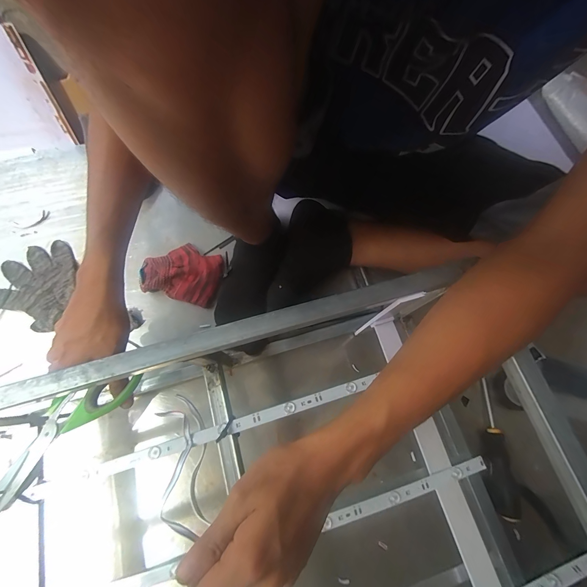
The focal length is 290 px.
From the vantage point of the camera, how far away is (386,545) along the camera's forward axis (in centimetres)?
38.5

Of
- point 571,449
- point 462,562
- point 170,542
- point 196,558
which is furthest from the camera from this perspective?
point 170,542

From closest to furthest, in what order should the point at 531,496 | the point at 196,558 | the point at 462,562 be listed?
the point at 196,558
the point at 462,562
the point at 531,496

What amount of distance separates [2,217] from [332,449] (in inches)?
26.36

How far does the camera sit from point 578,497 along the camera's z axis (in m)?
0.242

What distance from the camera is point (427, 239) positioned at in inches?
17.51

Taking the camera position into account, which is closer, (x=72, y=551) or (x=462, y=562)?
(x=462, y=562)

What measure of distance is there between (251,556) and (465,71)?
15.11 inches

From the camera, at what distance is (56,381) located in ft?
0.823

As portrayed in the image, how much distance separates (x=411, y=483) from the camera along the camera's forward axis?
1.042ft

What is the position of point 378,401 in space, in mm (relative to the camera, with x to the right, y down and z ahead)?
(68, 86, 232)

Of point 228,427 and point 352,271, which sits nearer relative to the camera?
point 228,427

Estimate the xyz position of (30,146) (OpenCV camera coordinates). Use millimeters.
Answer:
(-981, -547, 1090)

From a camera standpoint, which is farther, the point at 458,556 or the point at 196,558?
the point at 458,556

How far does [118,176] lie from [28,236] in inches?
14.51

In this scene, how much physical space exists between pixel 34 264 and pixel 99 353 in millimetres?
317

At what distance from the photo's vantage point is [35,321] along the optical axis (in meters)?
0.452

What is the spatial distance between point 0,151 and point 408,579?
159.6cm

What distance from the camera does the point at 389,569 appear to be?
0.366 metres

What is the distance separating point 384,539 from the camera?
1.285ft

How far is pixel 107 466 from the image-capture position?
0.400 m

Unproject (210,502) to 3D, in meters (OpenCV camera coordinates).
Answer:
(-0.110, 0.277, 0.387)
